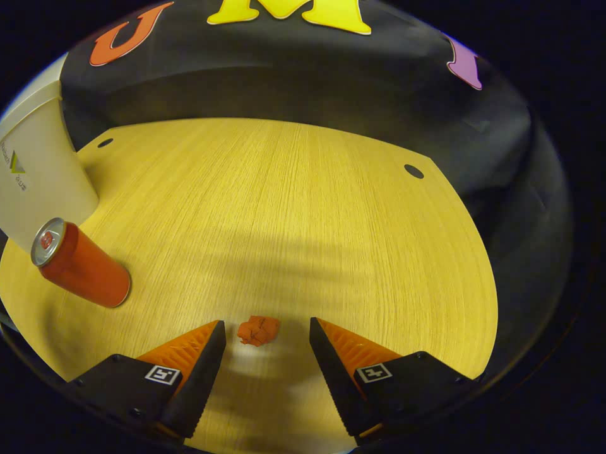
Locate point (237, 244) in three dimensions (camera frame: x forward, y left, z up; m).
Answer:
(0.211, 0.071, -0.021)

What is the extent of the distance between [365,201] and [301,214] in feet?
0.364

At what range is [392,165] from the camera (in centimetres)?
40.7

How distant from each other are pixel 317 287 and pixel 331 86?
1.531ft

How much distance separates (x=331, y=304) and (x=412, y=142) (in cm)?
54.9

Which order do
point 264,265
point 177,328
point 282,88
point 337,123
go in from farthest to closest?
1. point 337,123
2. point 282,88
3. point 264,265
4. point 177,328

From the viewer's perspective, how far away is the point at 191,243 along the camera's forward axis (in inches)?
7.79

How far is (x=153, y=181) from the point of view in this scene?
0.806ft

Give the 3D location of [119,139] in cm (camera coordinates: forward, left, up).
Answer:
(32.4, 47.5, 28.3)

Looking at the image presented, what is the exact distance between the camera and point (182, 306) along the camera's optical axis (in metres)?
0.153

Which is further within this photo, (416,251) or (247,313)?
(416,251)

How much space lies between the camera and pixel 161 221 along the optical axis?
0.676ft

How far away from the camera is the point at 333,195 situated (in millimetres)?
294

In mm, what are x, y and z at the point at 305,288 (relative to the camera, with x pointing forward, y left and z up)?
(194, -4, -69)

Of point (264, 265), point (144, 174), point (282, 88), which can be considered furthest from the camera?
point (282, 88)

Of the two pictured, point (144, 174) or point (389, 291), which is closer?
point (389, 291)

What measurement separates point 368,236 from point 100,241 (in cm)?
35.9

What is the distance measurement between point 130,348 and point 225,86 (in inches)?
22.53

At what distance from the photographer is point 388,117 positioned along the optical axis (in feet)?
1.367

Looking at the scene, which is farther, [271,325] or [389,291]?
[389,291]

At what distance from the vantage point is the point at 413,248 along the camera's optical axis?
259 mm

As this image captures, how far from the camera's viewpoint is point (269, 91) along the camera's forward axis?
14.52 inches

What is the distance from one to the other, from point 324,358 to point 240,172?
28.9cm
